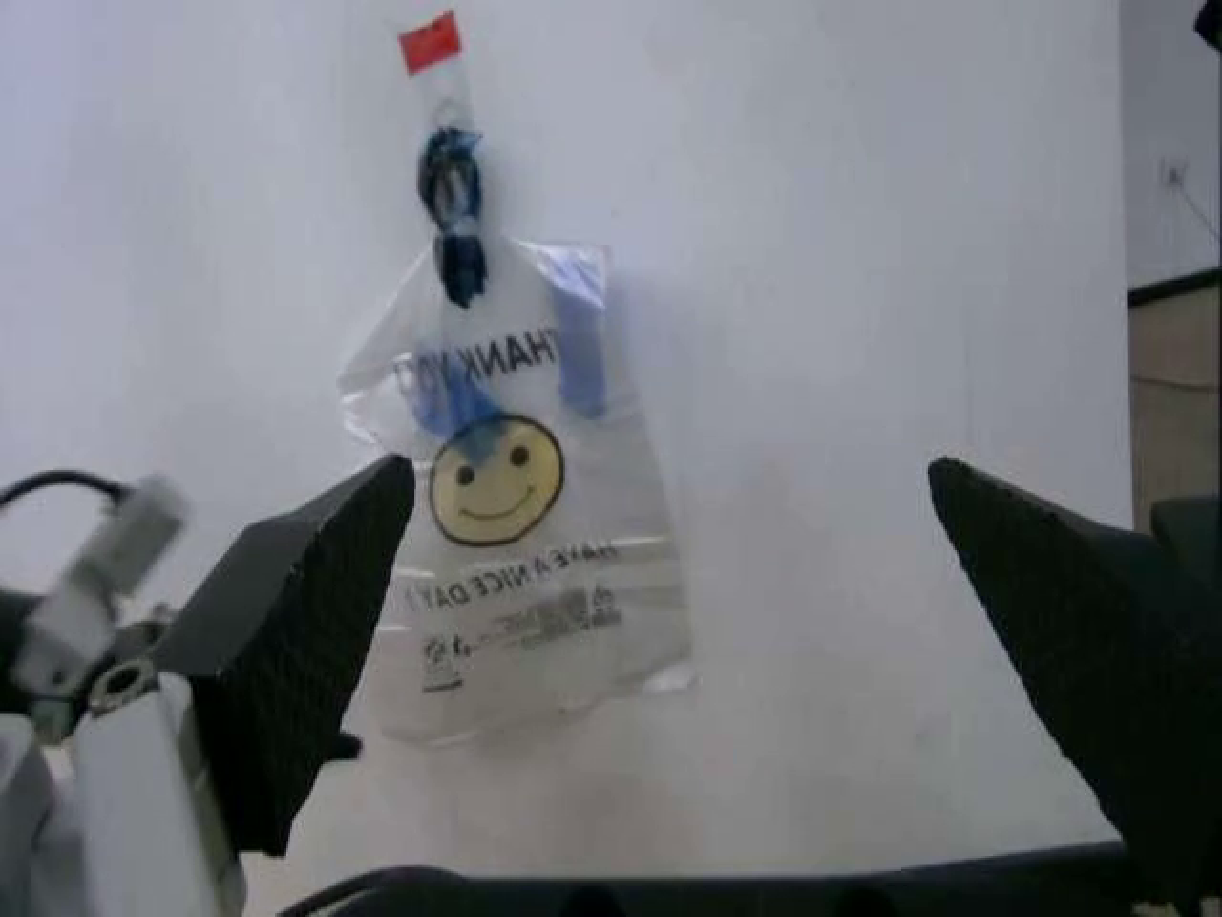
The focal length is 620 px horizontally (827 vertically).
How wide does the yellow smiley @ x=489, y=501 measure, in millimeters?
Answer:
117 millimeters
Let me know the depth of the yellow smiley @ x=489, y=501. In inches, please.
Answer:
21.7 inches
